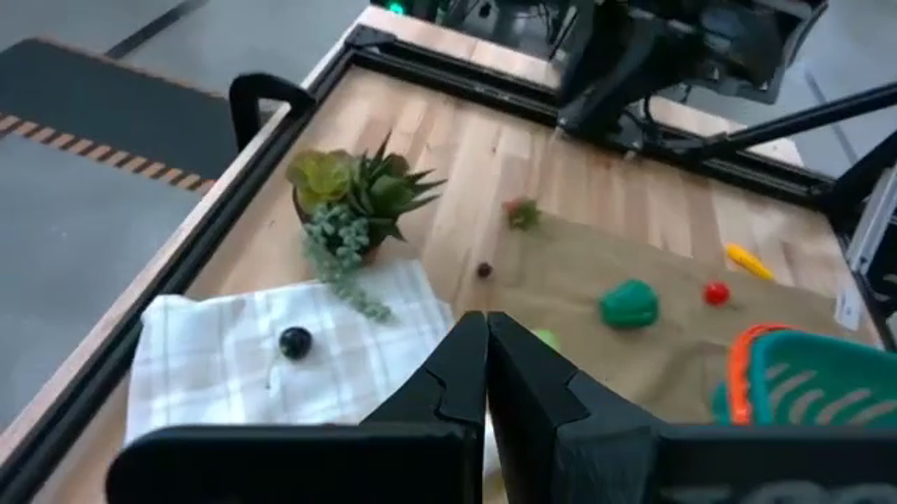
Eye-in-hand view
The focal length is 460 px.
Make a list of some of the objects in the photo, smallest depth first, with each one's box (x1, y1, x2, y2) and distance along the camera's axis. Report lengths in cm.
- white checkered cloth: [126, 260, 453, 442]; 34.1 cm
- small dark ball: [279, 328, 313, 361]; 34.6 cm
- orange plastic ring: [727, 323, 792, 426]; 36.6 cm
- potted succulent plant: [287, 136, 444, 319]; 39.2 cm
- teal plastic basket: [711, 330, 897, 427]; 40.9 cm
- brown paper sheet: [489, 214, 847, 423]; 48.6 cm
- red tomato: [704, 281, 730, 305]; 49.7 cm
- yellow toy vegetable: [726, 244, 775, 280]; 56.0 cm

